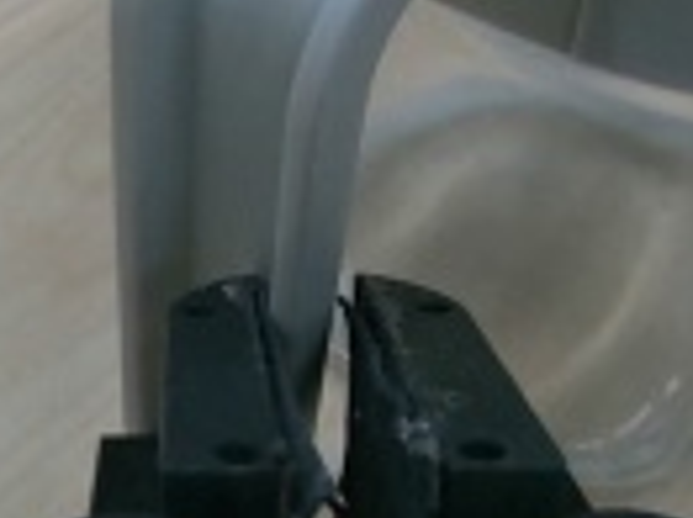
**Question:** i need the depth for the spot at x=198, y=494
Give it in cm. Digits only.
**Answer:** 7.2

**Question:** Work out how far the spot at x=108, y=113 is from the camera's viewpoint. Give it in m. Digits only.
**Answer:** 0.199

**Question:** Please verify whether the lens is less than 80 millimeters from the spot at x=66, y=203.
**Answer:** Nope.

